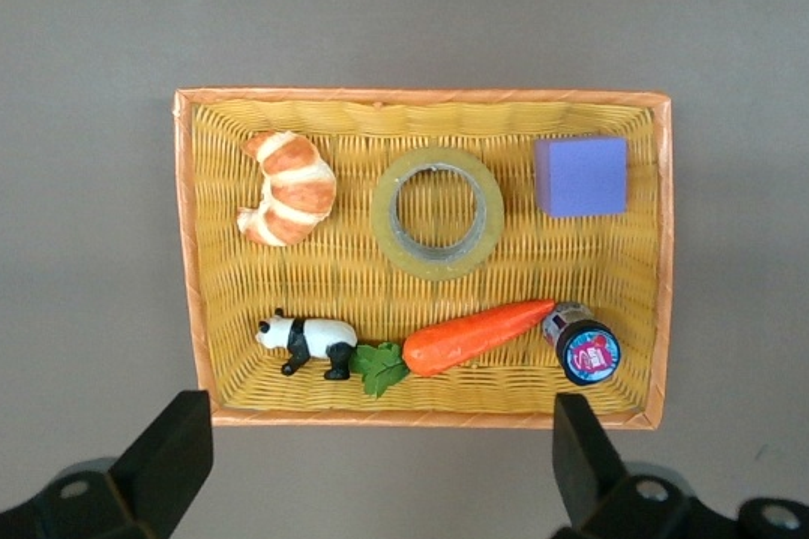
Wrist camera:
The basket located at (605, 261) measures 27.8 cm across.
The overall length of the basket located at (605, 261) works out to 39.8 cm.
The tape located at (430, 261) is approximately 10.9 cm in width.
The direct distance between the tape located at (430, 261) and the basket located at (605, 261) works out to 16.7 cm.
